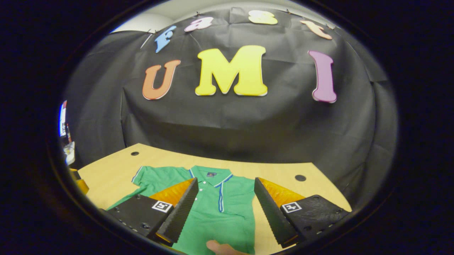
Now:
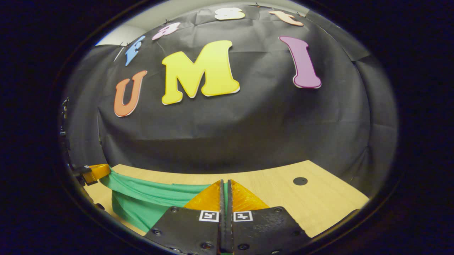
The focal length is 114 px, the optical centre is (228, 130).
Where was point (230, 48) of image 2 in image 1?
[263, 54]
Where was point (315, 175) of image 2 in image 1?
[313, 176]
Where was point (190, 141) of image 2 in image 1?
[216, 130]
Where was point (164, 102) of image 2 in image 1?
[197, 93]
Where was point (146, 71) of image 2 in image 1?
[179, 61]
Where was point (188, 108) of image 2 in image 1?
[219, 102]
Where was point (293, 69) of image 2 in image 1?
[315, 84]
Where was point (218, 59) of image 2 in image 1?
[251, 63]
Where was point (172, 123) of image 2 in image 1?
[202, 112]
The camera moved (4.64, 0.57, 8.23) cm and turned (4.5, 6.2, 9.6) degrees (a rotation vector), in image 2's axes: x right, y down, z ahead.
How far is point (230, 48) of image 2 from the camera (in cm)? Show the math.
Match in image 1: (263, 54)
Lens distortion: too large to triangulate
Depth by eye ~ 37.6 cm
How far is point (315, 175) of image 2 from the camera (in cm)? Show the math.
Match in image 1: (313, 176)
Lens distortion: too large to triangulate
Depth by eye ~ 30.6 cm
